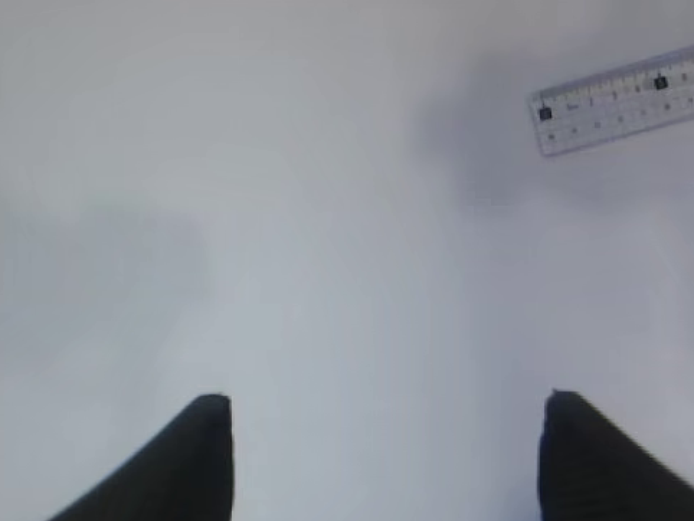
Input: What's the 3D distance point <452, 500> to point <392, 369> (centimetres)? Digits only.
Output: 6
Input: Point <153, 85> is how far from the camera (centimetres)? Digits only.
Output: 32
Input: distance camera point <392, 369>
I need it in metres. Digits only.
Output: 0.31
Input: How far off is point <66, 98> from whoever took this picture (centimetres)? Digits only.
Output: 32
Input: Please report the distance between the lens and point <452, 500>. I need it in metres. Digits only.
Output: 0.31
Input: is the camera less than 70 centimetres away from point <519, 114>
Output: Yes
